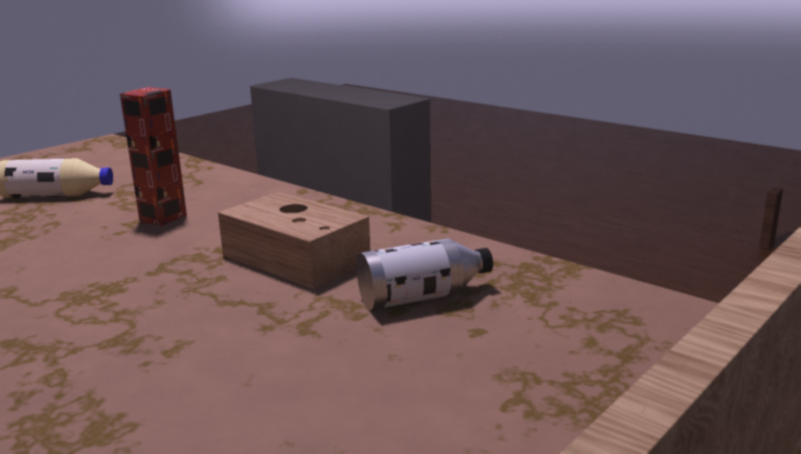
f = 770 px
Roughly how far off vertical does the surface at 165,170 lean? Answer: 0 degrees.
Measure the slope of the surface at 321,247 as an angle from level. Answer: 90 degrees.
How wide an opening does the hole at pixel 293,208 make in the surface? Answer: 3.8 centimetres.
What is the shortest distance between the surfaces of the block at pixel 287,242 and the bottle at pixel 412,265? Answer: 5.7 centimetres.
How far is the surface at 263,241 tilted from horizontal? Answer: 90 degrees.
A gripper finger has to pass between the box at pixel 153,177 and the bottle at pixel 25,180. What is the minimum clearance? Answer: 13.9 centimetres.
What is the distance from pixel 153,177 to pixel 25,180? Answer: 28.9 centimetres.
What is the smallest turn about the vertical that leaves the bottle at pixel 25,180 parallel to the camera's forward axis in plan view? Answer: 90 degrees.
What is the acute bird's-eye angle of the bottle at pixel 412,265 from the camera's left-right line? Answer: 20 degrees.
